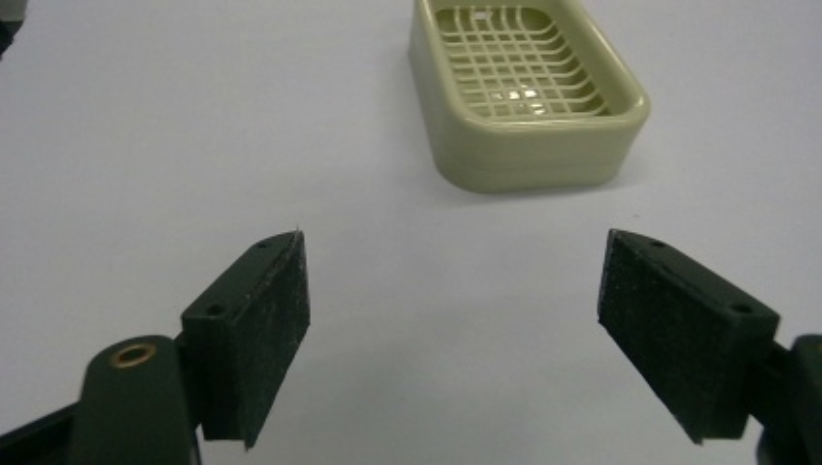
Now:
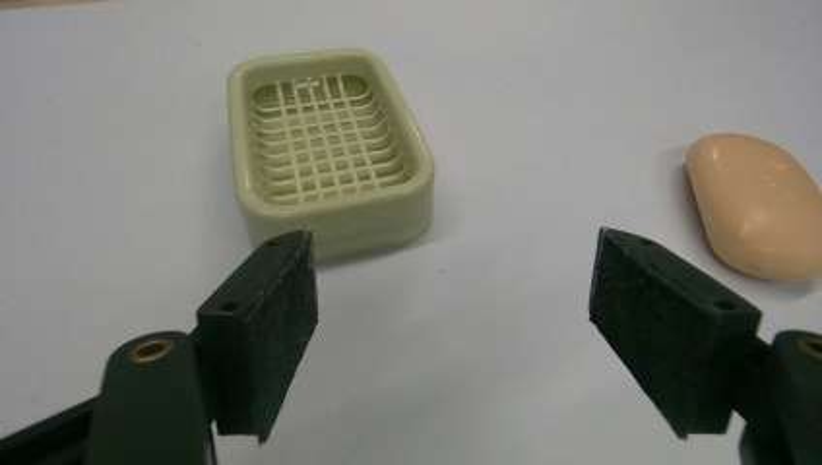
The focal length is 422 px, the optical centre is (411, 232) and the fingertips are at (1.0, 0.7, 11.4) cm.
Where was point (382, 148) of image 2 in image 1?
[573, 83]
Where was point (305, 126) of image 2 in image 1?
[488, 54]
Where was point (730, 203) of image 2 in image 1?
out of view
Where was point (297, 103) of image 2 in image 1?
[476, 31]
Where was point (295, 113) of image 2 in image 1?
[475, 40]
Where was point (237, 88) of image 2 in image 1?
[426, 6]
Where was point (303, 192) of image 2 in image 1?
[497, 116]
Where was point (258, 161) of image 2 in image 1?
[455, 79]
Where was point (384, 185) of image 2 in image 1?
[585, 117]
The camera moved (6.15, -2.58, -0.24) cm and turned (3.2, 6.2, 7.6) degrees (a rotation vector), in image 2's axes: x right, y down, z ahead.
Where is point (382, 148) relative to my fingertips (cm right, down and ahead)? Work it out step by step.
Same point in image 1: (573, 83)
Lens distortion: small
Corrected for the turn = (573, 83) rotated by (-3.2, -6.2, -7.6) degrees = (502, 97)
Parallax in x = 502 - 382 = 120 px
Pixels from centre = 502 - 411 = 91 px
Depth = (focal length * move right - pixels from centre * move ahead) / parallax = (422 * 6.15 - 91 * (-0.24)) / 120 = (2595.3 - (-21.84)) / 120 = 2617.14 / 120 = 21.8 cm
Right of the camera = (x - centre x) * depth / focal length = (382 - 411) * 21.8 / 422 = -1.5 cm
Down from the camera = (y - centre y) * depth / focal length = (148 - 232) * 21.8 / 422 = -4.3 cm
Offset = (right, down, depth) - fingertips = (-1.5, -4.3, 21.8) - (1.0, 0.7, 11.4) = (-2.5, -5.0, 10.4) cm
Is that point where the fingertips would close? no
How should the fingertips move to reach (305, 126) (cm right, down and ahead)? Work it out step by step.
Same point in image 1: (488, 54)
Lens distortion: small
Corrected for the turn = (488, 54) rotated by (-3.2, -6.2, -7.6) degrees = (419, 78)
Parallax in x = 419 - 305 = 114 px
Pixels from centre = 419 - 411 = 8 px
Depth = (focal length * move right - pixels from centre * move ahead) / parallax = (422 * 6.15 - 8 * (-0.24)) / 114 = (2595.3 - (-1.92)) / 114 = 2597.22 / 114 = 22.8 cm
Right of the camera = (x - centre x) * depth / focal length = (305 - 411) * 22.8 / 422 = -5.7 cm
Down from the camera = (y - centre y) * depth / focal length = (126 - 232) * 22.8 / 422 = -5.7 cm
Offset = (right, down, depth) - fingertips = (-5.7, -5.7, 22.8) - (1.0, 0.7, 11.4) = (-6.7, -6.4, 11.4) cm
Is that point where the fingertips would close? no
